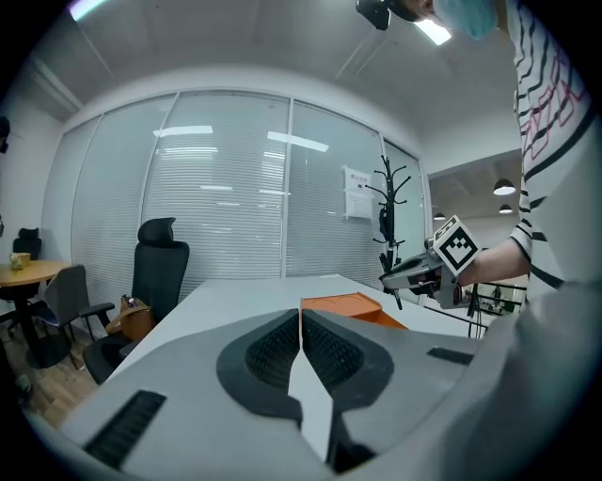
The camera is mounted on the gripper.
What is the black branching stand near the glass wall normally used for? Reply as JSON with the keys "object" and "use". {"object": "coat stand", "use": "hanging coats, hats and bags"}
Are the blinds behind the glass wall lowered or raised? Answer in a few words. They are lowered.
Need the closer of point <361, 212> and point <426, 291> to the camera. Point <426, 291>.
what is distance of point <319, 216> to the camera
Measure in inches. 45 inches.
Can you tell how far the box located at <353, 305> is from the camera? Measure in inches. 17 inches.
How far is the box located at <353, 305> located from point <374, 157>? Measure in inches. 63 inches.
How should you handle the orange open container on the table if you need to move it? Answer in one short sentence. Grip it gently by one of its side walls and keep it level.
